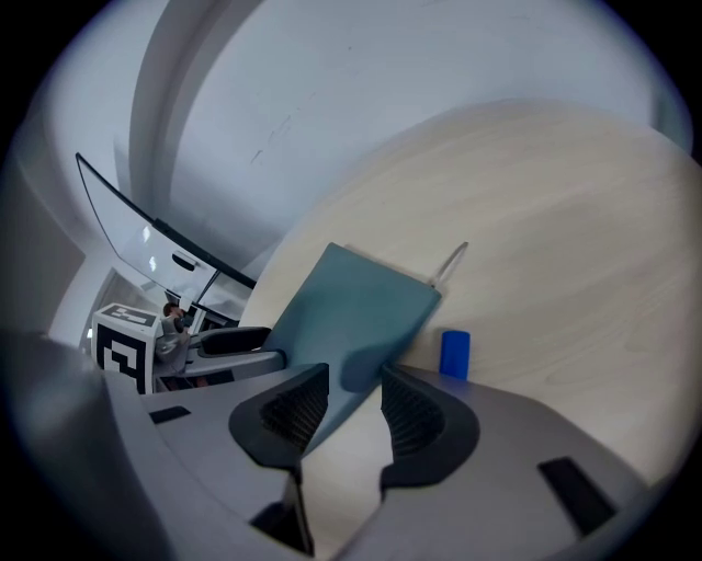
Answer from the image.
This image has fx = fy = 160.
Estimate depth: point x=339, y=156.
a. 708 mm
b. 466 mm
b
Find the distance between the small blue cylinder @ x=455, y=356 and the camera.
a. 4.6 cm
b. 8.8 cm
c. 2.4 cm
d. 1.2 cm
b
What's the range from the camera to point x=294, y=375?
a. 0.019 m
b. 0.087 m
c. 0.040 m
b
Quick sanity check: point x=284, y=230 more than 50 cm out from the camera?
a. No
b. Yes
b
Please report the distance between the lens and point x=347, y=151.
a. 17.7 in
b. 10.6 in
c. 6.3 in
a
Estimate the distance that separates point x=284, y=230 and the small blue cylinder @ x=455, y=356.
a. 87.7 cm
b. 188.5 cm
a
